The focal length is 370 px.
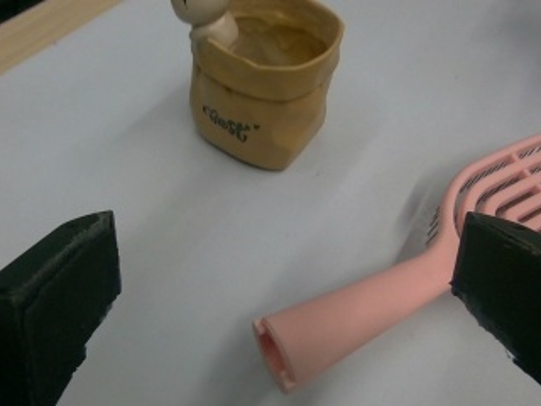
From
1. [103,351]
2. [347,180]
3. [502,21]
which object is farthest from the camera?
[502,21]

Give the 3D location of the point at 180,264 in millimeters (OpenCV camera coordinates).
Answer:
(-49, 33, 197)

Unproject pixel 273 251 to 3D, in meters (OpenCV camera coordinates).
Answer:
(0.001, 0.027, 0.204)

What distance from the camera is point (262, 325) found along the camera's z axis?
6.00 inches

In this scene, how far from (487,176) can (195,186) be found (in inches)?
6.40

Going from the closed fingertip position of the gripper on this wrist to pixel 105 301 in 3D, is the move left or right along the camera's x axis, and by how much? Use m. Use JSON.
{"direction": "left", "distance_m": 0.042}

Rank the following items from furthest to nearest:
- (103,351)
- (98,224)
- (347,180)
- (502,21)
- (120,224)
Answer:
1. (502,21)
2. (347,180)
3. (120,224)
4. (103,351)
5. (98,224)

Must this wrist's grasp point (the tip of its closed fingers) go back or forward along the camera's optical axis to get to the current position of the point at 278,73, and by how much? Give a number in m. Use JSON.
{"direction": "forward", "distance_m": 0.056}

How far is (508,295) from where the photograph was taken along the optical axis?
78 mm

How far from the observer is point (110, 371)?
0.17m

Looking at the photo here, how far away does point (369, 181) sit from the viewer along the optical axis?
0.768ft

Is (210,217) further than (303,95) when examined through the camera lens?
Yes

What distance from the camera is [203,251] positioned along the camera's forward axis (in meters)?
0.20

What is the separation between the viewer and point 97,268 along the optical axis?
78 mm

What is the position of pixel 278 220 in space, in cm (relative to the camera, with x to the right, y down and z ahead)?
(0.4, 1.0, 21.5)

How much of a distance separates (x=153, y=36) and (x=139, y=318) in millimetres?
240

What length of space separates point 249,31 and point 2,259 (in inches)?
7.49

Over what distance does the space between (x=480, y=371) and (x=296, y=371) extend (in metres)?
0.10

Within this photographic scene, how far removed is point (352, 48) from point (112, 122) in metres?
0.20

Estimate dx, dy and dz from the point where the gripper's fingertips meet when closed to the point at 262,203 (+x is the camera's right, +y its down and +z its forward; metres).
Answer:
(-0.009, -0.007, 0.107)

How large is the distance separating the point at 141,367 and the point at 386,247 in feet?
0.47

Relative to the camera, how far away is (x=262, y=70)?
0.17m

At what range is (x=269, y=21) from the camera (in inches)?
8.43

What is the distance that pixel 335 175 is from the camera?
0.772ft

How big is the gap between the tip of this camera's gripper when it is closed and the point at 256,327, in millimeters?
62

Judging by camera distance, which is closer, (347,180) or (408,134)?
(347,180)

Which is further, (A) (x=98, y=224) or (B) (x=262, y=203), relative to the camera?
(B) (x=262, y=203)
